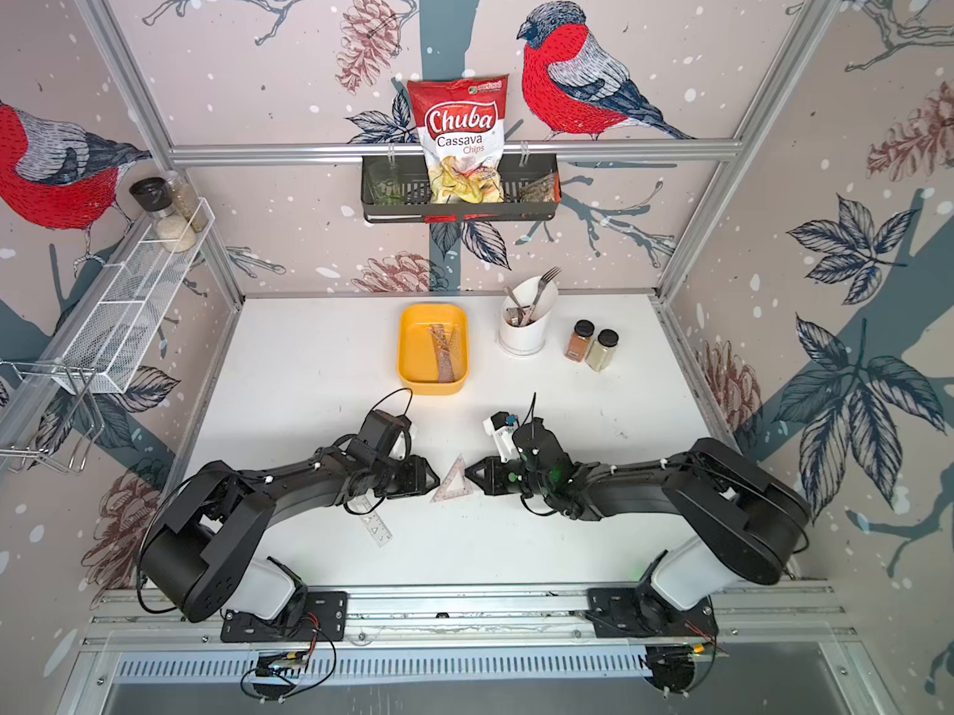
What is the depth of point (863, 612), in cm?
74.8
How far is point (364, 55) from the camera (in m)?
0.842
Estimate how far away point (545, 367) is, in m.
1.065
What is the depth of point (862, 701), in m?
0.675
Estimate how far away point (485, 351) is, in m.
1.097
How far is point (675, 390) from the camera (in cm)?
104.3
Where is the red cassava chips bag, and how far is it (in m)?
(460, 121), 0.817 m
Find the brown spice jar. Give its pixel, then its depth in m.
(580, 339), 1.033 m
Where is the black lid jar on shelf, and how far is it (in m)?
(155, 194), 0.788 m
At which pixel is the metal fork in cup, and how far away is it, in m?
(546, 278), 1.019 m
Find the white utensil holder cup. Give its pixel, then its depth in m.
(526, 311), 1.070 m
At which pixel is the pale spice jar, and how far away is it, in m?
(599, 357), 1.036 m
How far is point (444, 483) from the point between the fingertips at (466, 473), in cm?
4.9
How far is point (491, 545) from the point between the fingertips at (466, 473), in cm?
13.4
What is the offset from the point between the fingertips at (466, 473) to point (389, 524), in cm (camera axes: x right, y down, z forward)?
-14.9, 8.1, -4.4
